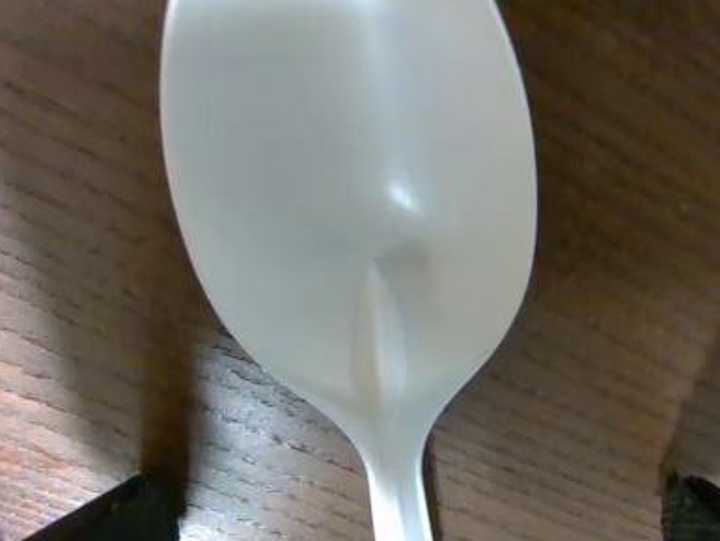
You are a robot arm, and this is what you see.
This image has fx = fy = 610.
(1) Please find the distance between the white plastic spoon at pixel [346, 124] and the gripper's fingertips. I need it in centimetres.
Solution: 6.1cm
